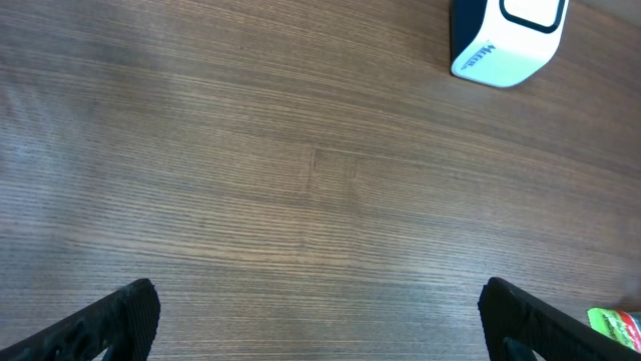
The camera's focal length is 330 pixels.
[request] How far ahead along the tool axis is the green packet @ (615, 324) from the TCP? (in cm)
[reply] 15.5 cm.
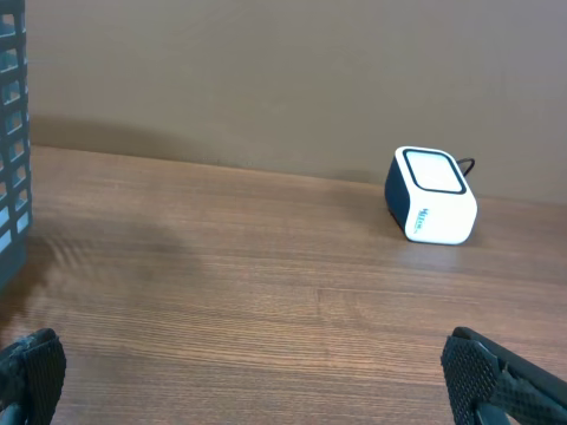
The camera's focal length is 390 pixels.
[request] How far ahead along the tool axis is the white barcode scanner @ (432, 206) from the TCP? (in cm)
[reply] 35.7 cm.
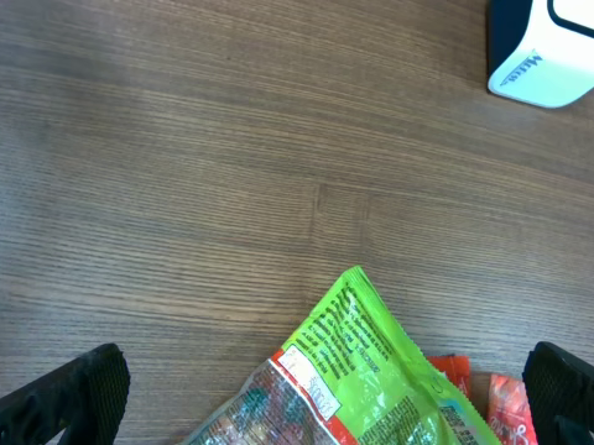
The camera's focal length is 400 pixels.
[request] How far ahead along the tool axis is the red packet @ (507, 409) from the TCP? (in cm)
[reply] 10.4 cm.
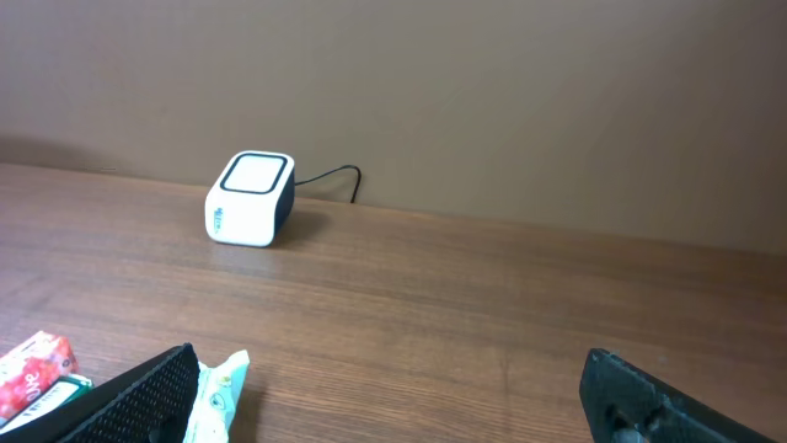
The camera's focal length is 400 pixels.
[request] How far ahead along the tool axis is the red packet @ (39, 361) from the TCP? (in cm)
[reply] 12.2 cm.
